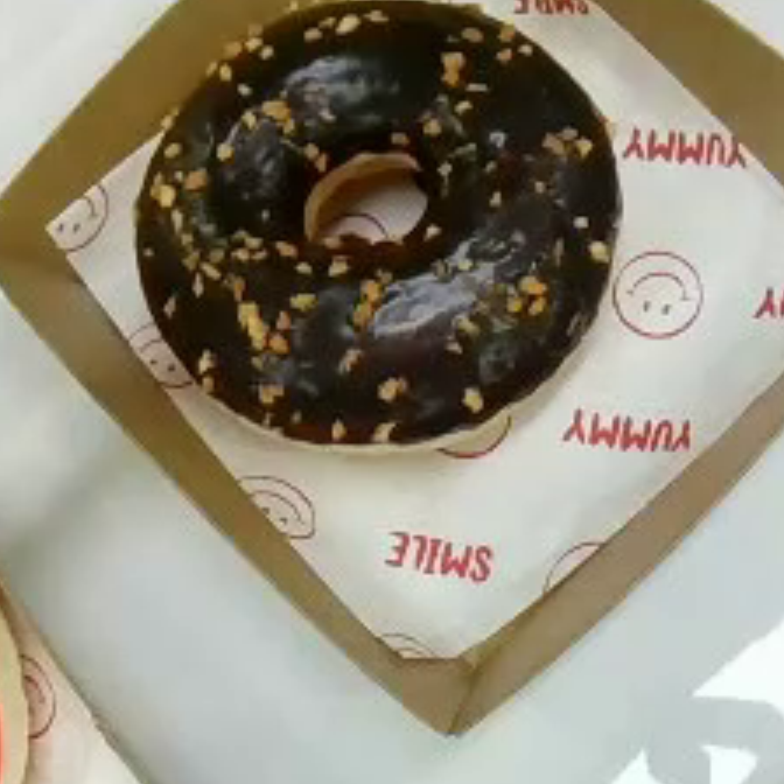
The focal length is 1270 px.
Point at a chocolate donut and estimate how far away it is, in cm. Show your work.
Location: (334, 341)
Endpoints: (138, 224), (614, 224)
Size in pixels = 614 - 138 = 476 px
Real size ≈ 9.1 cm
Distance from the camera = focal length * real size / size in pixels = 1270 * 9.1 / 476 = 24.3 cm
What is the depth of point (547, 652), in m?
0.239
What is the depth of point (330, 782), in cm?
24.7
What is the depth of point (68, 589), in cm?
26.5
